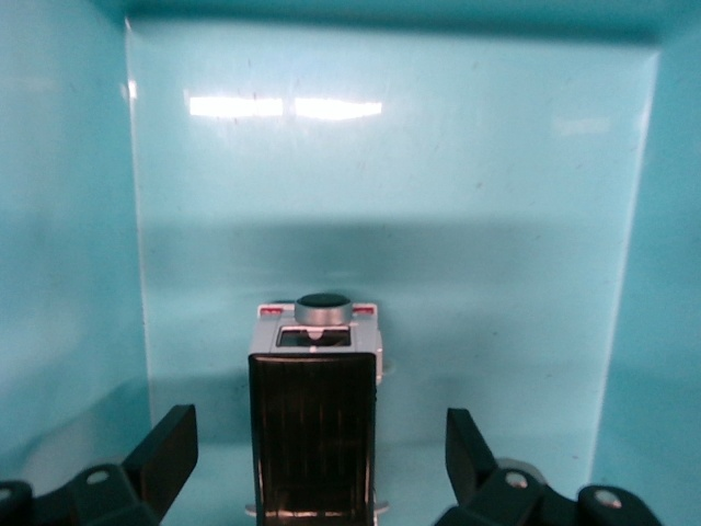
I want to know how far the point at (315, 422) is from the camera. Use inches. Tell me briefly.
Looks like 5.5 in.
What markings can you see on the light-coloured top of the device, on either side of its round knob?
There is a small red marking on each side of the knob.
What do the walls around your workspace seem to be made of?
Smooth, glossy plastic
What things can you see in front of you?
A blue bin, a black-and-silver device with a knob, and two black gripper fingers
